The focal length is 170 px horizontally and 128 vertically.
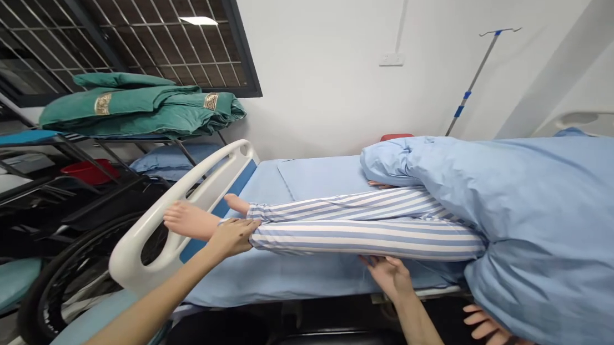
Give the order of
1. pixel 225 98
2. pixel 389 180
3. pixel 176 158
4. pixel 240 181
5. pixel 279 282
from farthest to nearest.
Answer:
pixel 176 158 > pixel 225 98 > pixel 240 181 > pixel 389 180 > pixel 279 282

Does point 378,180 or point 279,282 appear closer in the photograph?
point 279,282

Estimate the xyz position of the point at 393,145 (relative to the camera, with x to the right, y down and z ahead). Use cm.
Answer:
(40.8, -16.9, 76.0)

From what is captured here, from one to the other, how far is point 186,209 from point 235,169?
1.629 feet

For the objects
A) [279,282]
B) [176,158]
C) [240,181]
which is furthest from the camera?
[176,158]

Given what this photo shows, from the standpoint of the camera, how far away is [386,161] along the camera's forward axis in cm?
71.3

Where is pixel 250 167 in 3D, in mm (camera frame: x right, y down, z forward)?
(-327, -44, 1084)

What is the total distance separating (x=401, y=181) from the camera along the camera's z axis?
73.8 centimetres

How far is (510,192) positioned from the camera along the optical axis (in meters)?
0.347

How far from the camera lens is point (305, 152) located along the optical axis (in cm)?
145.2

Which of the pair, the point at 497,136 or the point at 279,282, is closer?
the point at 279,282

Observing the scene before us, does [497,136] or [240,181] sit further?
[497,136]

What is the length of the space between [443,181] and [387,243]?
30.6 centimetres

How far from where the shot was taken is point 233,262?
0.622 m

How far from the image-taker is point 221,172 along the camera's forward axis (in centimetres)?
81.0

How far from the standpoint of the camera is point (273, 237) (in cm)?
42.4

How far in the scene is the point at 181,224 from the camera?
1.349 ft

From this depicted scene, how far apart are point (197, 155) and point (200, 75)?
0.837 meters

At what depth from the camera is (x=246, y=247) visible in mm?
418

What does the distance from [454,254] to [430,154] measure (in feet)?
1.283

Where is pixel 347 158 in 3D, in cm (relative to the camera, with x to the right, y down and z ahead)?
(28.5, -13.1, 115.5)

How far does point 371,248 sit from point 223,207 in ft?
2.102

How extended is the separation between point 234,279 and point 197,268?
28.9 cm
